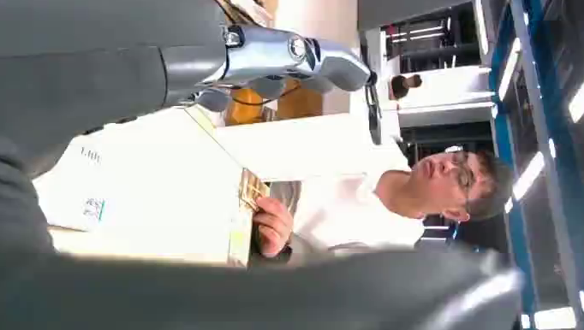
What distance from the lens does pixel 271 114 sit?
683mm

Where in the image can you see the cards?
[251,190]

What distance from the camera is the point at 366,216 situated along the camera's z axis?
92.4 cm

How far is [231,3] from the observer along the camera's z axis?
69.2 centimetres

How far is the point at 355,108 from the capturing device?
1.872 ft

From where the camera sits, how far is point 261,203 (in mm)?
785

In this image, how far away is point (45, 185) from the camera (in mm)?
310
